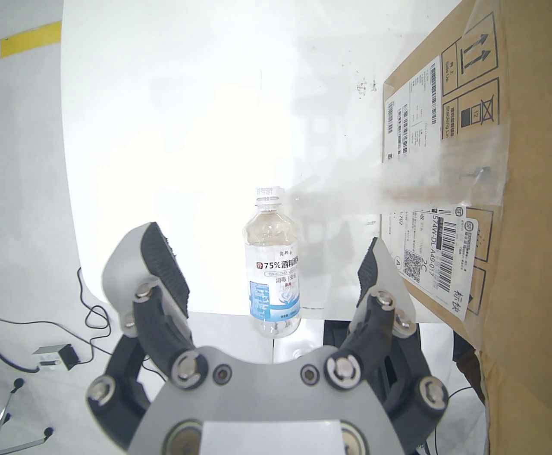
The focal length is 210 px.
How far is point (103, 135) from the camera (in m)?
0.27
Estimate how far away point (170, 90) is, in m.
0.25
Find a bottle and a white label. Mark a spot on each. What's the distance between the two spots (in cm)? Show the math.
Bottle: at (271, 234), depth ≈ 21.4 cm
White label: at (273, 277), depth ≈ 21.6 cm
Offset in the image plane ≈ 4.5 cm
Depth offset = 21.6 − 21.4 = 0.2 cm
Total distance = √(offset in the image plane² + depth offset²) = √(4.5² + 0.2²) = 4.5 cm
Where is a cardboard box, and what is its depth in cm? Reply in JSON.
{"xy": [478, 92], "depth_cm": 11.9}
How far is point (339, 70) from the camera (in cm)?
23.9
